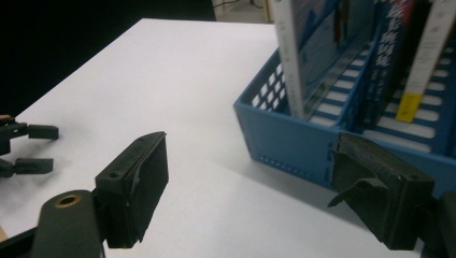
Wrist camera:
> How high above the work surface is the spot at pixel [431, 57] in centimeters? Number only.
8.2
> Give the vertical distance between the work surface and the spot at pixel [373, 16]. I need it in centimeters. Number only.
3.1
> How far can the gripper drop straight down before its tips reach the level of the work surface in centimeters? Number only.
13.9
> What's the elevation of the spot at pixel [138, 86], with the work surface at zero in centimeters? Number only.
0.0
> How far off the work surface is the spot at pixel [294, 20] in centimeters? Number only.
12.6
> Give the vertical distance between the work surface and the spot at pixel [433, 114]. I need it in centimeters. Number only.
0.0
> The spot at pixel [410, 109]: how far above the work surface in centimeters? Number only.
2.3
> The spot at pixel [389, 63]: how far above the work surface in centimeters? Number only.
9.0
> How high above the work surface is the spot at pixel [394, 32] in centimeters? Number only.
11.5
